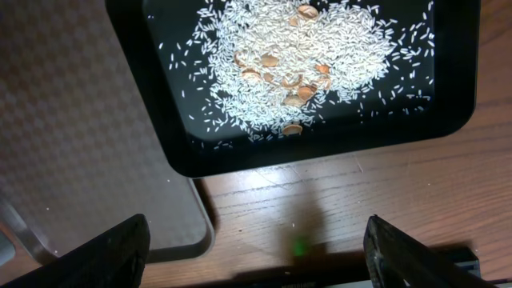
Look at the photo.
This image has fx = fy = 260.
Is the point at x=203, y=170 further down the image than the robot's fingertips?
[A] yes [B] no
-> B
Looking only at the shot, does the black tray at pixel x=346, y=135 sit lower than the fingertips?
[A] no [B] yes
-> A
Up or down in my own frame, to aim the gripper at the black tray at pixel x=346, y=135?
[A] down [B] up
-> A
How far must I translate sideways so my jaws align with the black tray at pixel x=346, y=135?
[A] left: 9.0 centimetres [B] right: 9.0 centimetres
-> B
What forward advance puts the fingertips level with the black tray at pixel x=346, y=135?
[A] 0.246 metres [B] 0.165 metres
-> B
